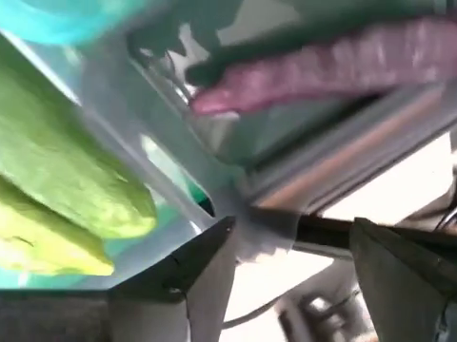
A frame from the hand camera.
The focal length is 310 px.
Work out how far left or right the purplish eggplant is from the claw. (Unit: metres)
Answer:
0.029 m to the right
Would the purplish eggplant remain out ahead of the end effector after it moves 0.17 m forward? (Y/N)
Answer:
N
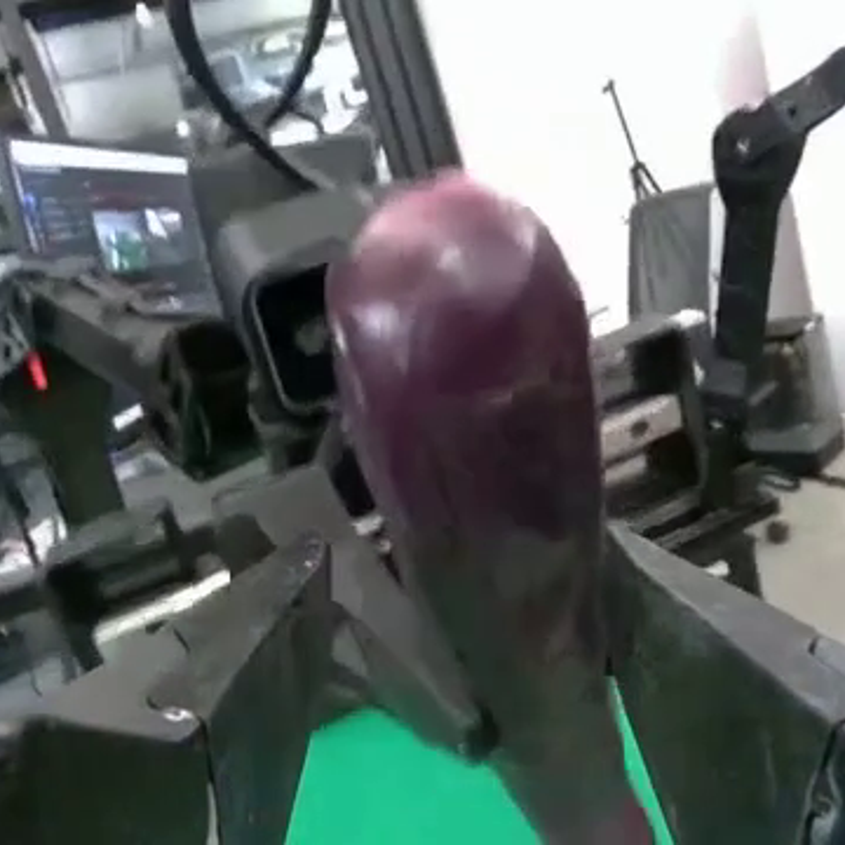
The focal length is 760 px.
Work out how far left or right the eggplant near x=468, y=374 is from the claw. (Unit: metres)
Answer:
0.002 m to the left
